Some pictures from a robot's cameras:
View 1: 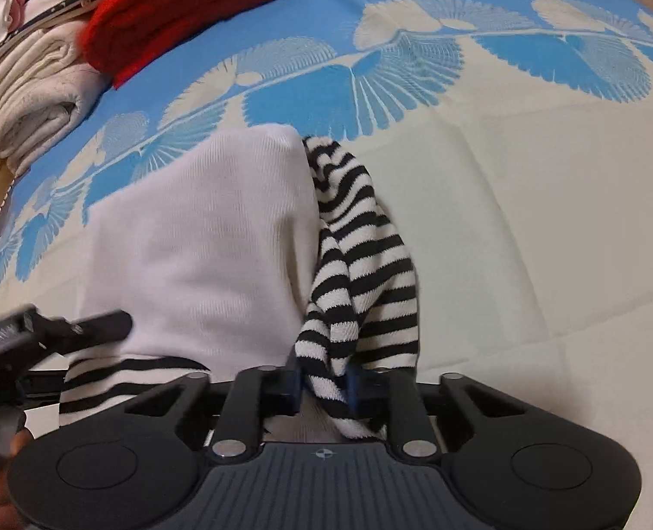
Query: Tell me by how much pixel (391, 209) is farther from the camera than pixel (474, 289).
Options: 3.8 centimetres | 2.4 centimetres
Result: 3.8 centimetres
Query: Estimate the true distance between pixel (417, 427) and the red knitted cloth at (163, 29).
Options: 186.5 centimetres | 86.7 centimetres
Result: 86.7 centimetres
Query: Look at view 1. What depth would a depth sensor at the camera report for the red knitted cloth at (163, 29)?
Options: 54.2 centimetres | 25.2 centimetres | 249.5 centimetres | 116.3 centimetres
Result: 54.2 centimetres
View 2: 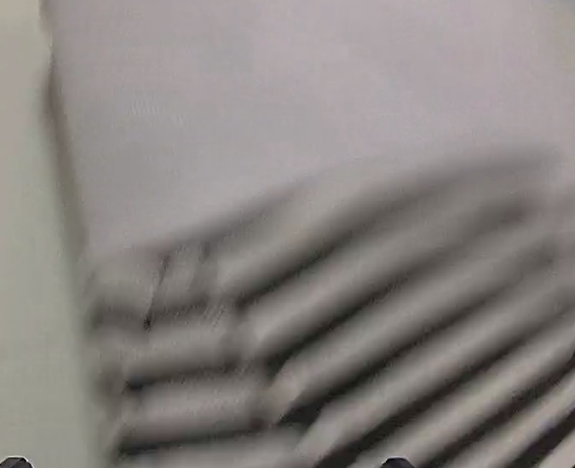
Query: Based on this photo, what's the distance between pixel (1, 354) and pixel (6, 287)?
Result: 2.2 centimetres
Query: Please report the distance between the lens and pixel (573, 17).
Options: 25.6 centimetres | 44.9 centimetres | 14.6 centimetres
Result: 44.9 centimetres
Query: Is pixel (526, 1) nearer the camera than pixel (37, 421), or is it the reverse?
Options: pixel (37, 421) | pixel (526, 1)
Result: pixel (37, 421)
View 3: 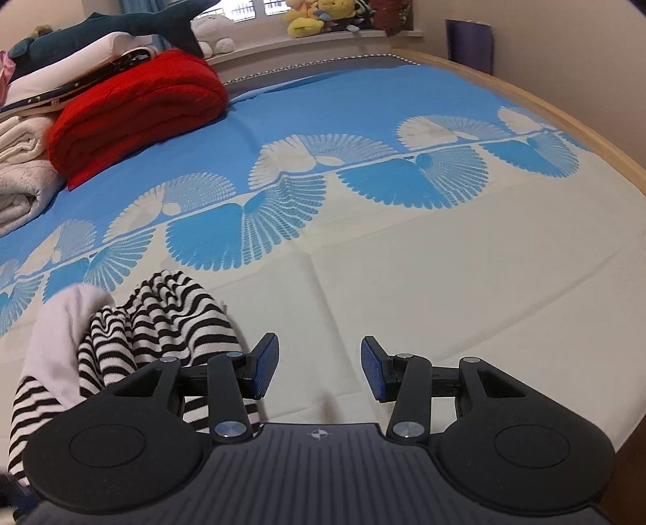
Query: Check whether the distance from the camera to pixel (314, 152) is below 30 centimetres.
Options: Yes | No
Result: No
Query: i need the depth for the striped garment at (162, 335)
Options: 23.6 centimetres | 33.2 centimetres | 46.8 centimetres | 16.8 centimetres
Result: 23.6 centimetres
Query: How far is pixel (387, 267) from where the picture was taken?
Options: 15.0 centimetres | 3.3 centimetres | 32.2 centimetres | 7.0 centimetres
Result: 32.2 centimetres
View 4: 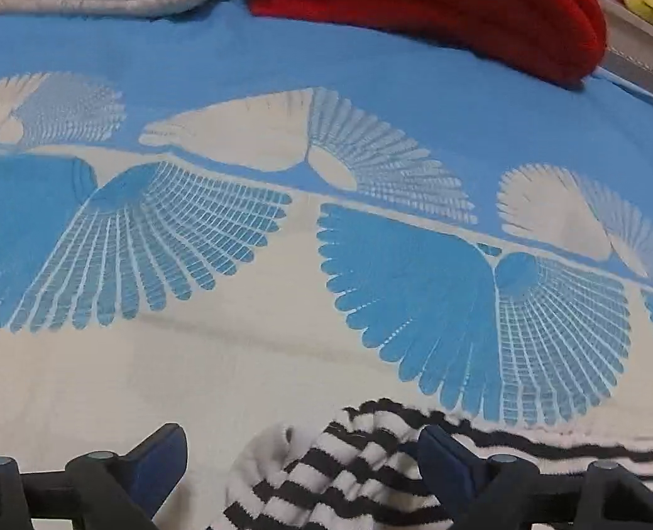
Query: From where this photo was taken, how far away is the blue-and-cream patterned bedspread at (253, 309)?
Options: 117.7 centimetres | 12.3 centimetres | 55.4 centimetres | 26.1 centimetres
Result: 26.1 centimetres
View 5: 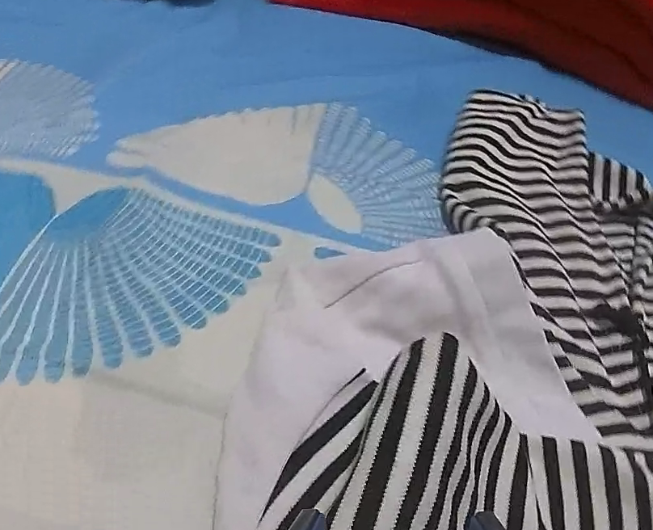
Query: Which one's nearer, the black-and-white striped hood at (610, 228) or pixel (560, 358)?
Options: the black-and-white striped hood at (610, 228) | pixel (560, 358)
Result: pixel (560, 358)
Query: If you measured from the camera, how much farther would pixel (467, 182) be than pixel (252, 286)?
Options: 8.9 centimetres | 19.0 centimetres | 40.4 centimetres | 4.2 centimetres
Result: 8.9 centimetres
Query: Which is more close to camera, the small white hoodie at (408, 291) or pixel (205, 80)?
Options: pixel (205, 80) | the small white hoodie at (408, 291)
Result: the small white hoodie at (408, 291)
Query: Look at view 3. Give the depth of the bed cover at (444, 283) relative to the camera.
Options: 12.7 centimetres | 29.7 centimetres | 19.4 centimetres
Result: 29.7 centimetres
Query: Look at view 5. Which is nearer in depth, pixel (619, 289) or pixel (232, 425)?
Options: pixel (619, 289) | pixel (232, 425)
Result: pixel (232, 425)
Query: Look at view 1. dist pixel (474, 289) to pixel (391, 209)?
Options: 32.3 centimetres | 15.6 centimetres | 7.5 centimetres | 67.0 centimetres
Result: 7.5 centimetres
